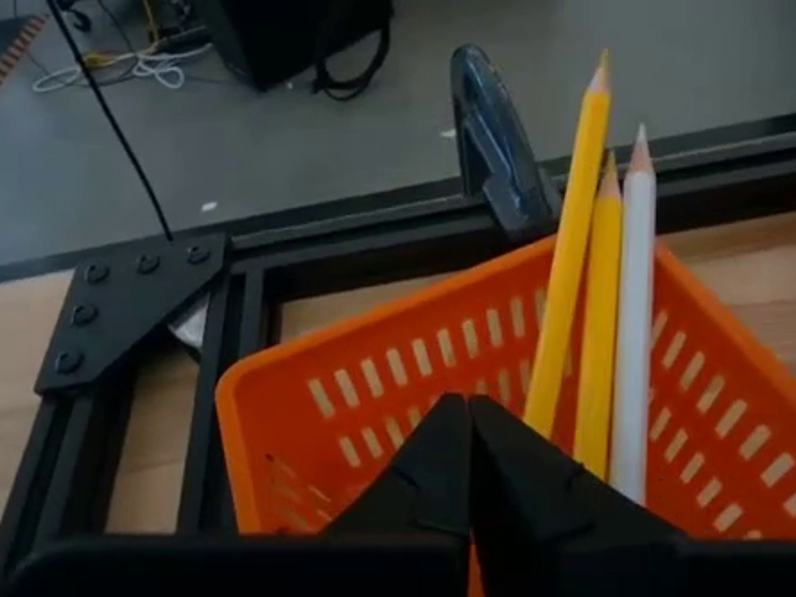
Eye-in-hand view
In its own camera frame, must the tool tip rise or drop to point straight at the yellow pencil seen at (603, 278)? Return JSON. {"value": "up"}
Exercise: find the lateral displacement from the fingertips to the yellow pencil seen at (603, 278). Use m. Return JSON. Use signs: + is right. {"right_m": 0.031}
Distance from the jaw tips to the yellow pencil seen at (603, 278) along the approach axis in m? Return JSON. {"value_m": 0.031}
